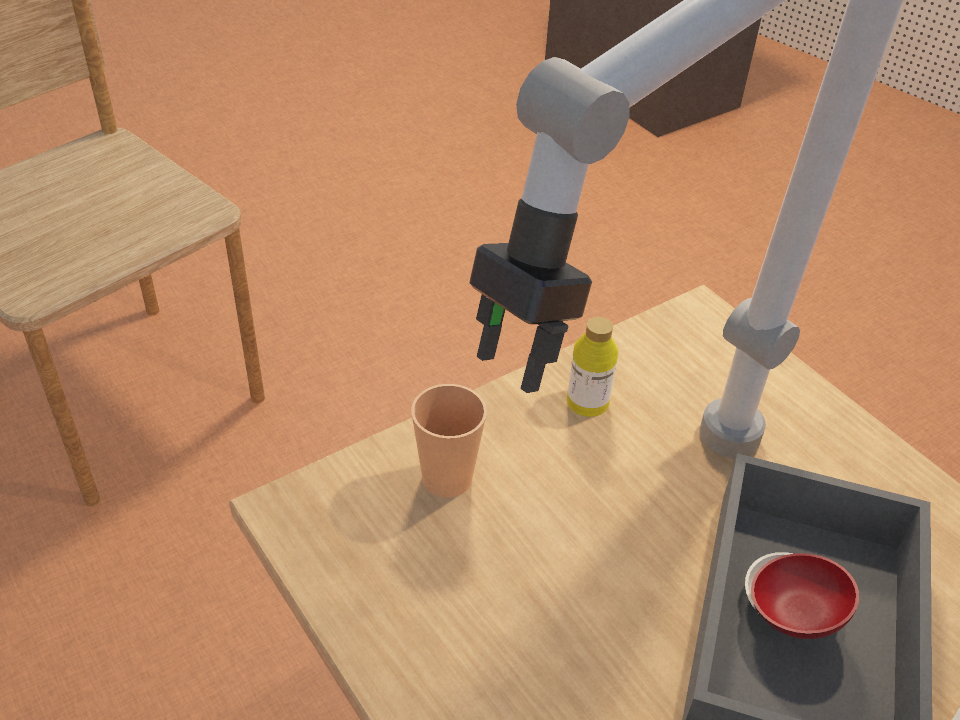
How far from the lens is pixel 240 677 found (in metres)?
1.645

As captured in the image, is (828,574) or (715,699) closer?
(715,699)

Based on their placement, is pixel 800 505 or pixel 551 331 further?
pixel 800 505

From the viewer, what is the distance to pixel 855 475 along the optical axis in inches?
46.41

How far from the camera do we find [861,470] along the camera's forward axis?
1.185 metres

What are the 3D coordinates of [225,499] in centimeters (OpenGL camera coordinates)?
(-47.5, -26.1, -190.6)

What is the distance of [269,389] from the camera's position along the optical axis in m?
2.119

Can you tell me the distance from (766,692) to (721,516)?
0.195 metres

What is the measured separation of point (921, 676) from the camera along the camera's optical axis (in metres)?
0.910

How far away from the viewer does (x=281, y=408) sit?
81.93 inches

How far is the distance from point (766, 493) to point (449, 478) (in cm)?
34.4

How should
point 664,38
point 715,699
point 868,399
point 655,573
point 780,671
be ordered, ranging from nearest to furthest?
1. point 664,38
2. point 715,699
3. point 780,671
4. point 655,573
5. point 868,399

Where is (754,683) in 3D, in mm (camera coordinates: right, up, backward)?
(263, -310, -978)

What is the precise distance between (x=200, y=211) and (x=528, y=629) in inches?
42.45

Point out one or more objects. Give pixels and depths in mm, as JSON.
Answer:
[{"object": "bottle", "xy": [593, 369], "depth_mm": 1177}]

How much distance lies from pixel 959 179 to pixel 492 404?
6.940 feet

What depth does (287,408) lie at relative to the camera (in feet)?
6.829

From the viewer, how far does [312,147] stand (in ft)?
9.186
